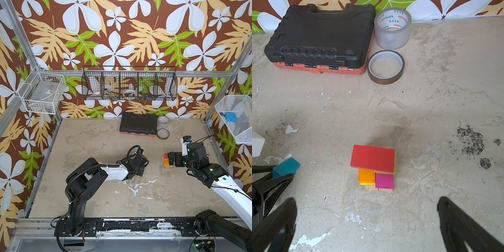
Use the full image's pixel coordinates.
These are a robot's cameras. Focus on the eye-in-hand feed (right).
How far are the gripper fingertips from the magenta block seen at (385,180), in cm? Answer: 13.9cm.
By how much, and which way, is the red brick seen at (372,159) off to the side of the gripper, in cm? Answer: Right by 1.1cm.
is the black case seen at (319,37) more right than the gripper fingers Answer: No.
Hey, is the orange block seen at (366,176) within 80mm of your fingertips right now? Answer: No.
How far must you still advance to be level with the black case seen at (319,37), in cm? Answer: 34.6cm.
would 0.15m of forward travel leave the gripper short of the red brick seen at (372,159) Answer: No.
